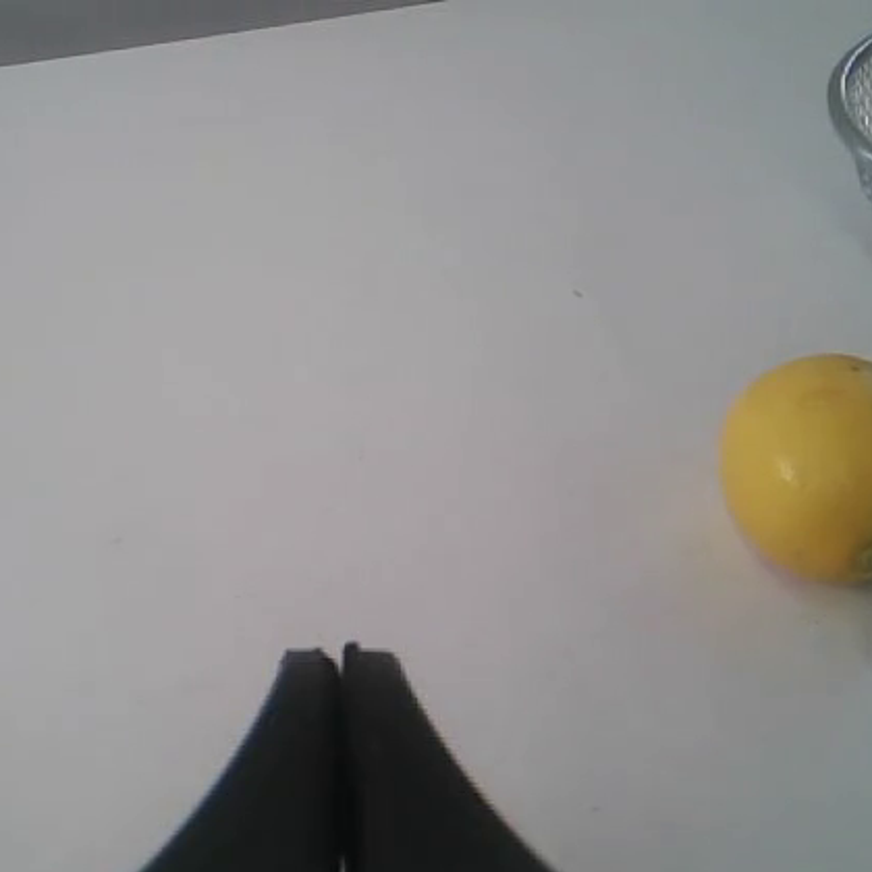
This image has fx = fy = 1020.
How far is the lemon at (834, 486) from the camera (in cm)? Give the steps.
Physical size ≈ 5.9 cm
Edges: (834, 356), (834, 582)
Size in pixels = 582 - 356 = 226 px
Depth = focal length · physical size / size in pixels = 1020 · 5.9 / 226 = 26.6 cm
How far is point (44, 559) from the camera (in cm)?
31.5
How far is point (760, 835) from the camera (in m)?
0.23
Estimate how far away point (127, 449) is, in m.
0.35
